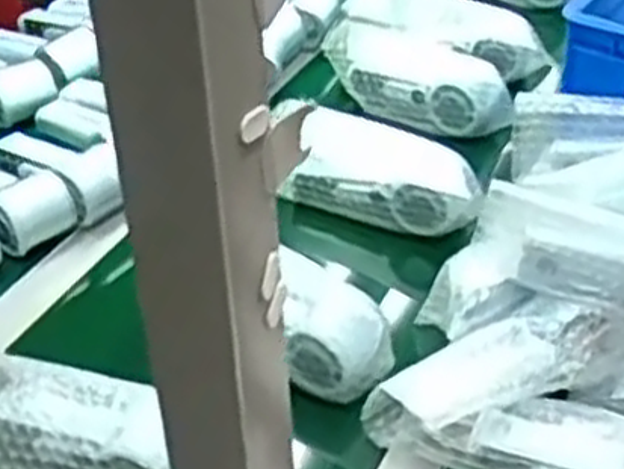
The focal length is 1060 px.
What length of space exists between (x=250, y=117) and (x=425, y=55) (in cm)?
72.3

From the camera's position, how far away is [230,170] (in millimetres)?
338

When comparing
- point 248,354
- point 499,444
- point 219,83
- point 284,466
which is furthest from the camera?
point 499,444

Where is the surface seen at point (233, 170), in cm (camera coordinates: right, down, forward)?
(-2.5, -2.0, 34.1)

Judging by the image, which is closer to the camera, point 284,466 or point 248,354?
point 248,354

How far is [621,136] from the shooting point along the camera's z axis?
0.830m

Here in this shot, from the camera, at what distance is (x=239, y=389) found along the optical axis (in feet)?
1.278

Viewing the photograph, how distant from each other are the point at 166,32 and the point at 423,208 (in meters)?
0.604

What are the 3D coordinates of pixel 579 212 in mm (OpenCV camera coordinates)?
(180, -15, 709)

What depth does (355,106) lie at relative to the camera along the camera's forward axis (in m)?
1.071

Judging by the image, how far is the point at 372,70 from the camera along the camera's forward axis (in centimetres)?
106.7

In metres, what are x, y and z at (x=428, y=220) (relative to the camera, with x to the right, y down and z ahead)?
(0.099, -0.012, 0.901)

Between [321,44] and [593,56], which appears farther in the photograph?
[321,44]

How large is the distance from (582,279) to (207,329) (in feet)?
1.349

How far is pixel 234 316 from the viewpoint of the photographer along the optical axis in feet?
1.205

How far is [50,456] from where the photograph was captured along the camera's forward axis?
0.691 meters

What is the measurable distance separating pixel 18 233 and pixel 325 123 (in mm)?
273

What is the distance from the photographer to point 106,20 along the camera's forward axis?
1.043 ft

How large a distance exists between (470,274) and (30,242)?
37.4cm

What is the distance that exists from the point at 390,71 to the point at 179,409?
69.8cm

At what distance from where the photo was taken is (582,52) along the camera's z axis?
870 millimetres

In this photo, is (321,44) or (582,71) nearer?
(582,71)

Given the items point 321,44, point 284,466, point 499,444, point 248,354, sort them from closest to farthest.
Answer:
point 248,354, point 284,466, point 499,444, point 321,44
